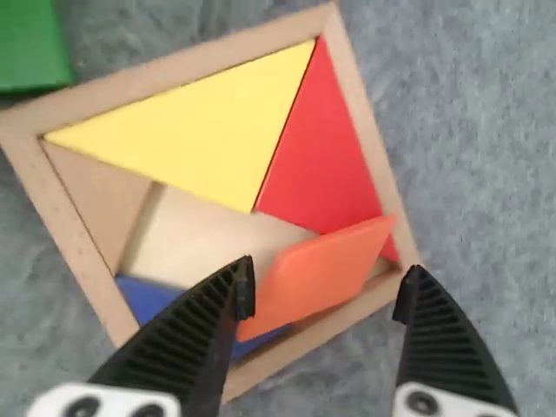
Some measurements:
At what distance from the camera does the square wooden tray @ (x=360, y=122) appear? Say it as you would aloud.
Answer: One hundred fifty-four millimetres.
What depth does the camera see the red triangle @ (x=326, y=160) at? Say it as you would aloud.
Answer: One hundred fifty-two millimetres.
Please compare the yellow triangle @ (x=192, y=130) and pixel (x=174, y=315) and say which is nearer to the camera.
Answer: Pixel (x=174, y=315).
